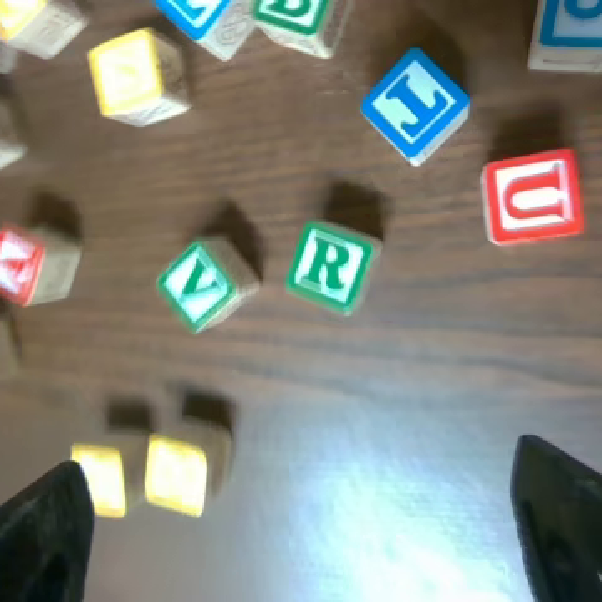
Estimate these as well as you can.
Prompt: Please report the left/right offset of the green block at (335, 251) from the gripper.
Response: right 2.0cm

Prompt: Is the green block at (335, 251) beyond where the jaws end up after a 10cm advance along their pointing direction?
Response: yep

